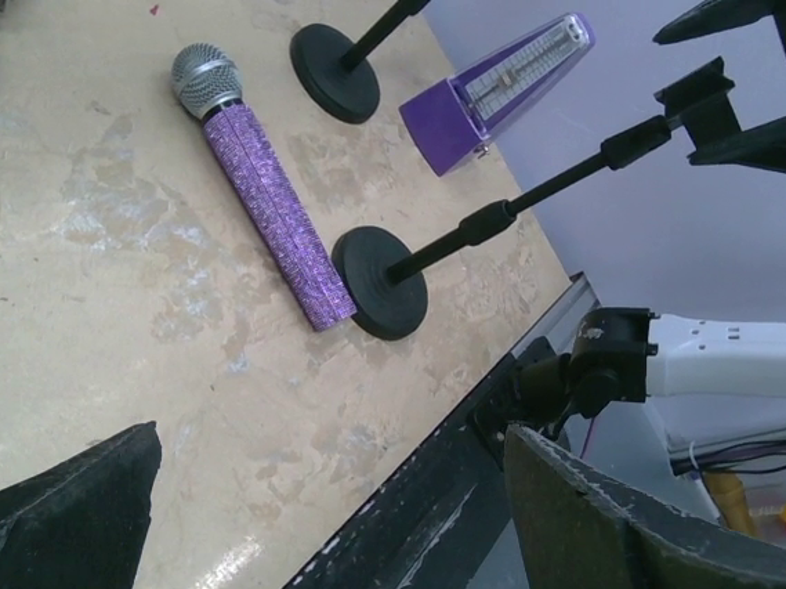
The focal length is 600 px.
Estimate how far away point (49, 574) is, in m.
0.093
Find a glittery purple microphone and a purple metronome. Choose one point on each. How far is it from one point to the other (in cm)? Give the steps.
Glittery purple microphone: pixel (205, 76), depth ≈ 43.7 cm
Purple metronome: pixel (457, 116), depth ≈ 65.0 cm
Gap across the image ≈ 22.6 cm
Depth gap = 65.0 − 43.7 = 21.3 cm
Straight-line distance = √(gap across the image² + depth gap²) = √(22.6² + 21.3²) = 31.1 cm
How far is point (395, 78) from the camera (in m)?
0.703
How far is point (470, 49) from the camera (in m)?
0.815
